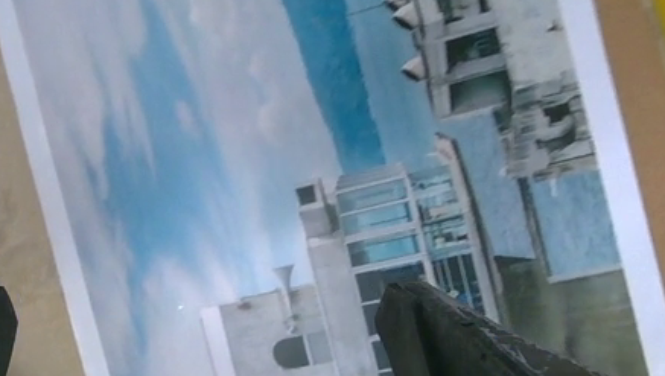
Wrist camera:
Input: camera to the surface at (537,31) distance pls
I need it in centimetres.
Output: Maybe 32.4cm.
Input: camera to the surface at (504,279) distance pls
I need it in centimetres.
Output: Maybe 33.3cm.
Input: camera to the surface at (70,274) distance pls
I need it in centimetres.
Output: Maybe 35.3cm.
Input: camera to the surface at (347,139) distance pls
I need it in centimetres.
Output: Maybe 33.4cm.
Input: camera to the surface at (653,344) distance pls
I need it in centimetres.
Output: Maybe 33.0cm.
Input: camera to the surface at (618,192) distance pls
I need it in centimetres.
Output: Maybe 32.6cm.
